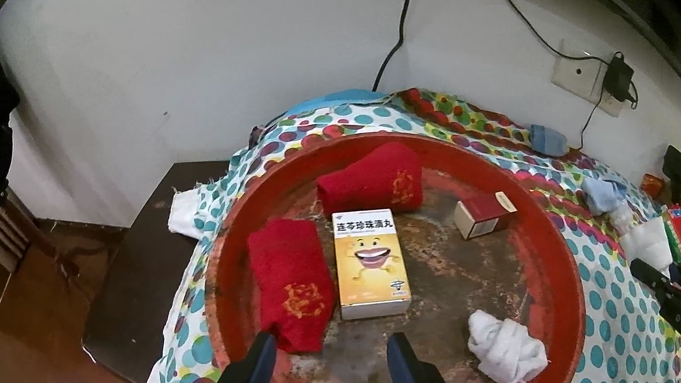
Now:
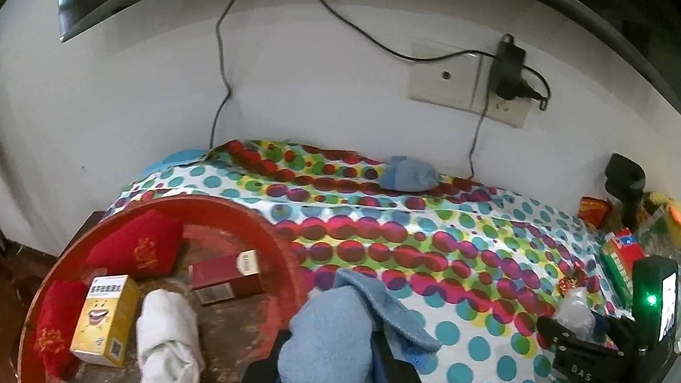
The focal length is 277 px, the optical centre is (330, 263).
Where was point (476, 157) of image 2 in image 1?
[586, 134]
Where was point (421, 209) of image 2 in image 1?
[562, 170]
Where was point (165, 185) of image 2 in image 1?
[351, 121]
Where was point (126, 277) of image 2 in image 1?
[388, 211]
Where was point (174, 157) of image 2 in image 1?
[341, 95]
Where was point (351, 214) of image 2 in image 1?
[530, 169]
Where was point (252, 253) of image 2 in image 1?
[503, 194]
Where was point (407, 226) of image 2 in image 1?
[561, 183]
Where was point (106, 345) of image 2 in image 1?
[407, 288]
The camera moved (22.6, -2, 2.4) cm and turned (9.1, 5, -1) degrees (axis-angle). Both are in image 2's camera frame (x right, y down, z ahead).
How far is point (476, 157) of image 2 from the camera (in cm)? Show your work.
Match in image 1: (586, 134)
Lens distortion: too large to triangulate
Estimated depth: about 34.5 cm
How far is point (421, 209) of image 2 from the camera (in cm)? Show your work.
Match in image 1: (562, 170)
Lens distortion: too large to triangulate
Estimated depth: about 32.8 cm
